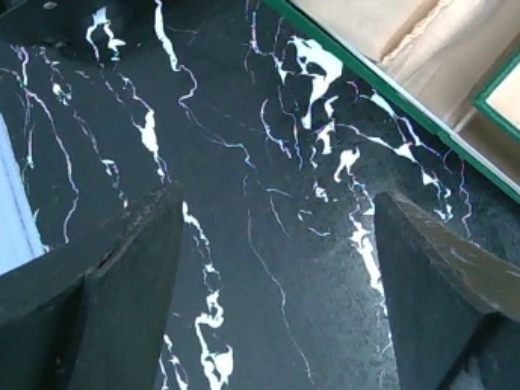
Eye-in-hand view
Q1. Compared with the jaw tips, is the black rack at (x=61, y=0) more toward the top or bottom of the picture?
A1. top

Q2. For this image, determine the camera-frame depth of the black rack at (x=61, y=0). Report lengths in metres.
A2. 0.365

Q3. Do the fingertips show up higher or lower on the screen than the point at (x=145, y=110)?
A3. lower

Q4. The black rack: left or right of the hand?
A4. left

